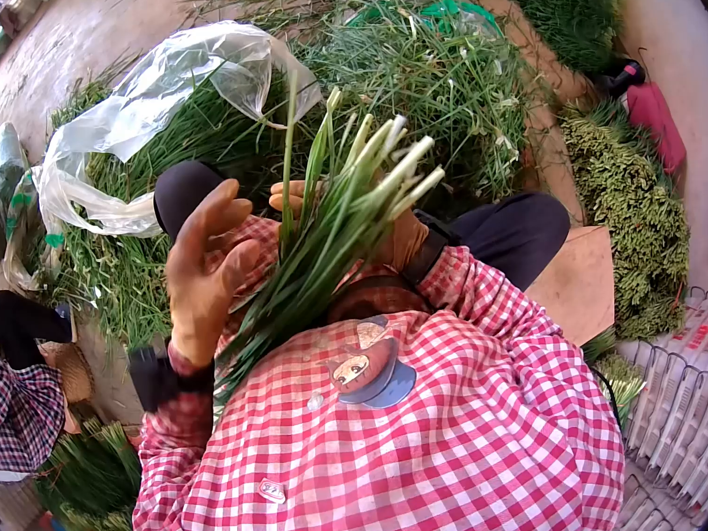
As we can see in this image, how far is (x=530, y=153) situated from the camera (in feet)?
2.560

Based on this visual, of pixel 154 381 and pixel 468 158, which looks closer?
pixel 154 381

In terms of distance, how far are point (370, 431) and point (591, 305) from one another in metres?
0.690

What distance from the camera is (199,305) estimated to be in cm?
21.5

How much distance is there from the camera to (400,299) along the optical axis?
327 mm

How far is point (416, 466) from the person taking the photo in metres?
0.131

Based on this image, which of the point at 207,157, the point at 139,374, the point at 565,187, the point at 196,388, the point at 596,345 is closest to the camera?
the point at 139,374

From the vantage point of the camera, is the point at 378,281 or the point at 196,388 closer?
the point at 196,388

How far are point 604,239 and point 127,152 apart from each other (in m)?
1.112

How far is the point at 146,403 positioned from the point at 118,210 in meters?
0.415

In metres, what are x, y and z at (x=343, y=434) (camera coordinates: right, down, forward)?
(-0.006, 0.106, 0.160)

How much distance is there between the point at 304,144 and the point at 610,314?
0.900m

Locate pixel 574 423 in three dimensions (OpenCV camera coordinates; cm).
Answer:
(14.3, 10.3, 12.5)

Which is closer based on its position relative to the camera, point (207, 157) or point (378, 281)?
point (378, 281)

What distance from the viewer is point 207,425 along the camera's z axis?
0.838ft

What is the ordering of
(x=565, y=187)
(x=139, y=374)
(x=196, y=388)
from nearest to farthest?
(x=139, y=374) → (x=196, y=388) → (x=565, y=187)

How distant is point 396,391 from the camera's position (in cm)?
19.5

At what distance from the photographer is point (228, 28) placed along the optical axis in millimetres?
421

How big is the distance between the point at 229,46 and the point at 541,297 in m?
0.827

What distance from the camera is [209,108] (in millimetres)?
480

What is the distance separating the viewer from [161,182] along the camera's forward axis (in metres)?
0.299

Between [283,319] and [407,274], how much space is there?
0.143m

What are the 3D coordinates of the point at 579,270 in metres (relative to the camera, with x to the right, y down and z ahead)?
(0.523, 0.016, 0.523)
